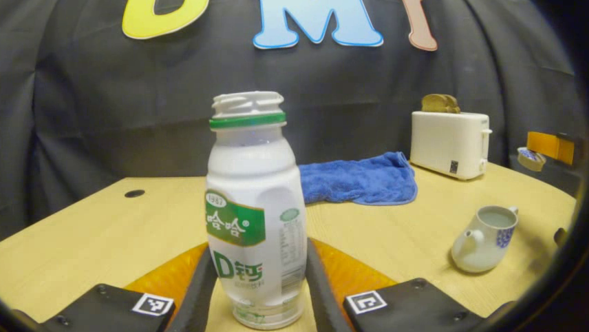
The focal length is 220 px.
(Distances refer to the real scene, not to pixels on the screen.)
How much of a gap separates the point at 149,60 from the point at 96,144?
35.7cm

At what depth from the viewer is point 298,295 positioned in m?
0.133

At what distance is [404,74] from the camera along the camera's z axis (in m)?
0.560

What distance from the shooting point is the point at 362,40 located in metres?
0.509

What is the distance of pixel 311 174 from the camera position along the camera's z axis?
469 mm

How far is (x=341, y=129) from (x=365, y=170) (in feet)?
0.512

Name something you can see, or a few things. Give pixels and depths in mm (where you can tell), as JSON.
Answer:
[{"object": "white teapot", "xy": [483, 238]}, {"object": "small teapot lid", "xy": [530, 158]}, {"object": "blue towel", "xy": [358, 179], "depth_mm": 449}, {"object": "white water bottle", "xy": [254, 220]}, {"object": "wooden table", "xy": [89, 240], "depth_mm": 228}, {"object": "white toaster", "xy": [451, 142]}]

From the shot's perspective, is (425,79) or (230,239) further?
(425,79)

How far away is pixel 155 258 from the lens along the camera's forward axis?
0.232 meters

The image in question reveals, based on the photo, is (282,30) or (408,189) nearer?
(408,189)

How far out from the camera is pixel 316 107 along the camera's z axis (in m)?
0.553

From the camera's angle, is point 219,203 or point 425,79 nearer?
point 219,203

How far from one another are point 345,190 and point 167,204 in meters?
0.371

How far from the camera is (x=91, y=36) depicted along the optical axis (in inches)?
14.07

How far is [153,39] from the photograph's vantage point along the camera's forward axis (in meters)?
0.420

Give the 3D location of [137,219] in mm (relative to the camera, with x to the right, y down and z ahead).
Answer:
(-290, 125, 329)

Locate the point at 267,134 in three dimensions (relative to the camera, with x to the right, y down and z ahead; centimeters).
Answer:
(-1.3, -1.7, 10.2)

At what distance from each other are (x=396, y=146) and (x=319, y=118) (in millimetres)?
271
